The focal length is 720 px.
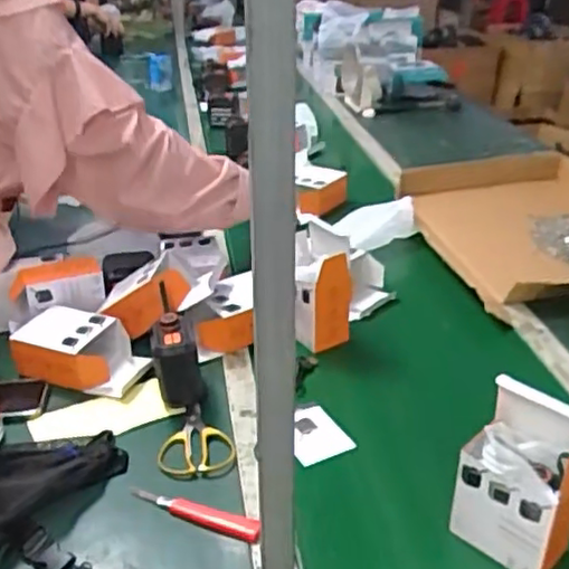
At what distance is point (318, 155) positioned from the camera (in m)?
1.848

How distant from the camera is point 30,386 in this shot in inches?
37.57

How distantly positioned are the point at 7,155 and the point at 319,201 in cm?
60.0

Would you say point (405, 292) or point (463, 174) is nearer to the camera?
point (405, 292)

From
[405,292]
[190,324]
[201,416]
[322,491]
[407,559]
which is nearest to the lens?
[407,559]

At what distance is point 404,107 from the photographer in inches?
85.85

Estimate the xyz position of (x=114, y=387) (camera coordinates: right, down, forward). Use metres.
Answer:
(-0.226, 0.137, 0.943)

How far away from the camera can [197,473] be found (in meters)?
0.806

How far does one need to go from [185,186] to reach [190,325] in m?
0.243

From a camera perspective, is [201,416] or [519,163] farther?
[519,163]

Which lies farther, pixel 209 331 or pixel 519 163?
pixel 519 163

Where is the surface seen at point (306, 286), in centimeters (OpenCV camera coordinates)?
(3.1, 0.3, 101.4)

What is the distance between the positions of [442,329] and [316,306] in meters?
0.193

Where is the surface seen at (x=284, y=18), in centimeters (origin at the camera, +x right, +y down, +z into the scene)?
(0.0, -15.1, 41.3)

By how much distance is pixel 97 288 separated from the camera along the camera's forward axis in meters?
1.045

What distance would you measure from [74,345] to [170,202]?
0.300m

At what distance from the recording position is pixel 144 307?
101.1cm

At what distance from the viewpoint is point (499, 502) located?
0.683 meters

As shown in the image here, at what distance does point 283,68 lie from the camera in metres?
0.442

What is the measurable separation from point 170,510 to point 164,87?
1.978m

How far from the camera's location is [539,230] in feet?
4.483

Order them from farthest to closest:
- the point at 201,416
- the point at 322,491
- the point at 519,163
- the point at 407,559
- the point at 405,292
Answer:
the point at 519,163 > the point at 405,292 > the point at 201,416 > the point at 322,491 > the point at 407,559

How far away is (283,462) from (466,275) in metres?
0.683
